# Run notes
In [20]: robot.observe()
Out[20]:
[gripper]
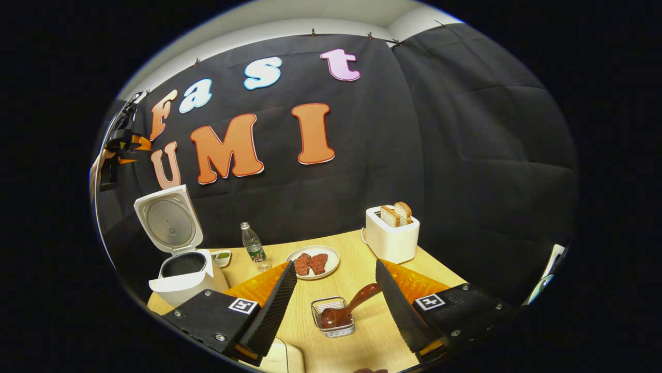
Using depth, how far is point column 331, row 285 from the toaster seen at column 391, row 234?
Approximately 24.0 centimeters
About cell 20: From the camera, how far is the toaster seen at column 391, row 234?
Approximately 41.5 centimeters
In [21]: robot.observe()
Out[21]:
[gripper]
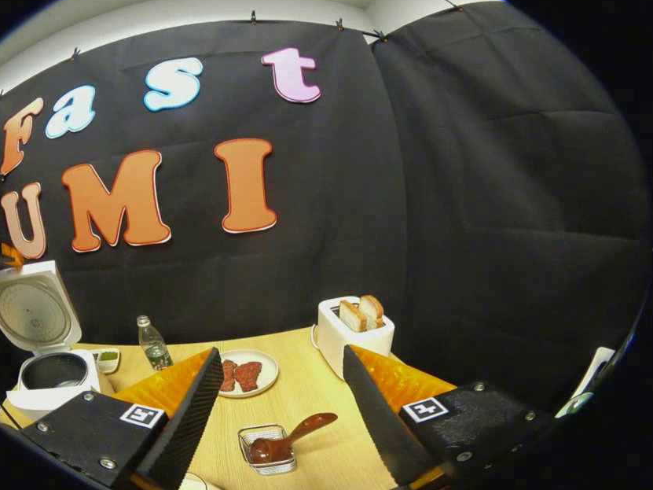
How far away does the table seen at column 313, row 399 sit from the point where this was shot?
Approximately 44.4 centimeters
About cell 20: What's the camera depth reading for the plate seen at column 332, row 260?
Approximately 52.3 centimeters
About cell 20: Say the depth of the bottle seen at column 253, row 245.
Approximately 46.9 centimeters
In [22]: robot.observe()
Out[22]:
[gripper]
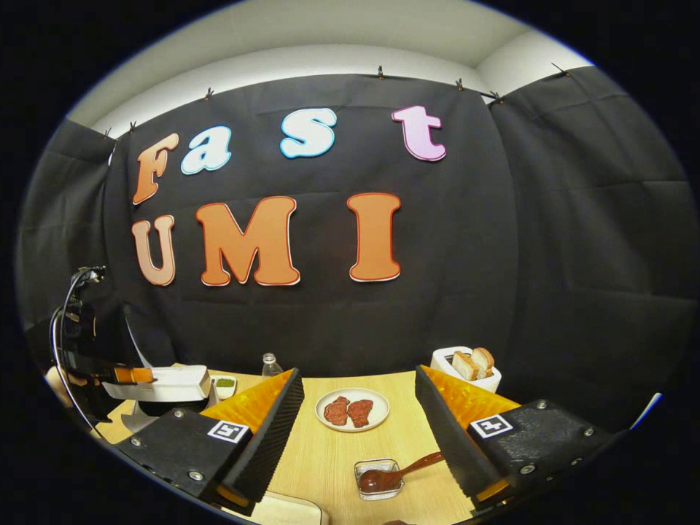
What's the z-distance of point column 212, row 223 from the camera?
Approximately 65.4 centimeters
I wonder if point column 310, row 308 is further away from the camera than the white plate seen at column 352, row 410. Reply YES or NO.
YES
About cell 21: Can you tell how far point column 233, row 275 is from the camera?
Approximately 69.9 centimeters
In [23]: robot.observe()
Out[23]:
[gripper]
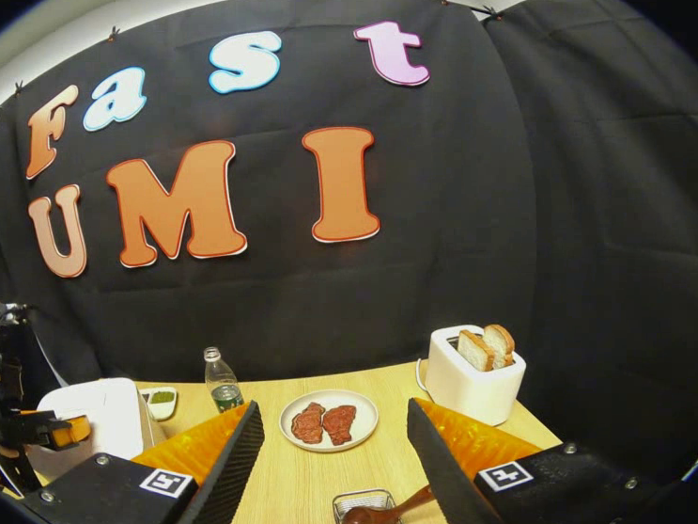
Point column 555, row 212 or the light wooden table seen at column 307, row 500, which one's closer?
The light wooden table seen at column 307, row 500
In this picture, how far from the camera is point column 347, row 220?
Approximately 68.1 centimeters
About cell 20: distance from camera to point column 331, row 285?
Approximately 41.1 centimeters
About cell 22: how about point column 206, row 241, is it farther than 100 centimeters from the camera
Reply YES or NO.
NO
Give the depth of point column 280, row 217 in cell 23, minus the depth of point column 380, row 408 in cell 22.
16.0 centimeters
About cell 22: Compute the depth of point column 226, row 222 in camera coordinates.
Approximately 65.7 centimeters
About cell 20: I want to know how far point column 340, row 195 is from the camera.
Approximately 74.5 centimeters
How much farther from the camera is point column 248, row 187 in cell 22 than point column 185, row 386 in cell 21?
56.9 centimeters
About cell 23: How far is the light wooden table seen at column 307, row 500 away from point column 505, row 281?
Approximately 76.1 centimeters
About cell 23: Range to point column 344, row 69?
Approximately 59.9 centimeters
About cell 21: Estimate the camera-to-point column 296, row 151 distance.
Approximately 69.6 centimeters
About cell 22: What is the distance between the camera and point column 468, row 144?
Approximately 67.6 centimeters
